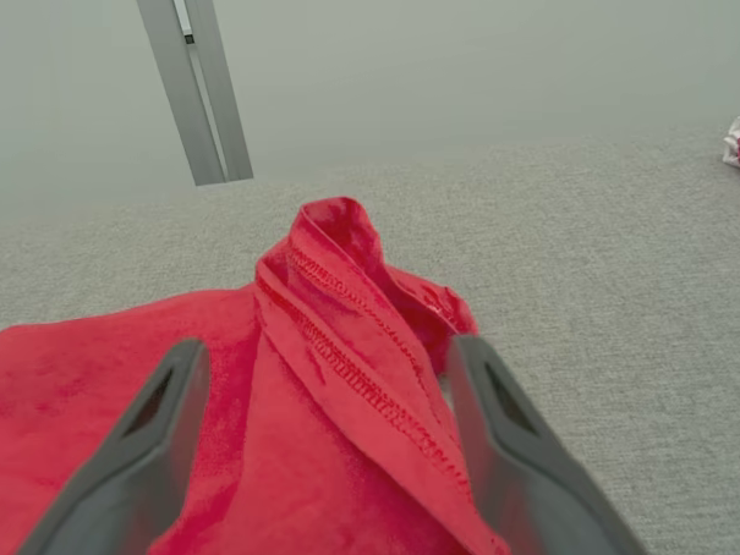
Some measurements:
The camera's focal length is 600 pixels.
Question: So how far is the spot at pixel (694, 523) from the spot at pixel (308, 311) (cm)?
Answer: 13.1 centimeters.

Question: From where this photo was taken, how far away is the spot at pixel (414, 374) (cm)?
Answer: 18.5 centimeters.

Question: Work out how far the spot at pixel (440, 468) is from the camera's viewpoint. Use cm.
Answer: 16.0 centimeters.

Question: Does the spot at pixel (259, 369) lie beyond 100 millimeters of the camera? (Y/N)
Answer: Y.

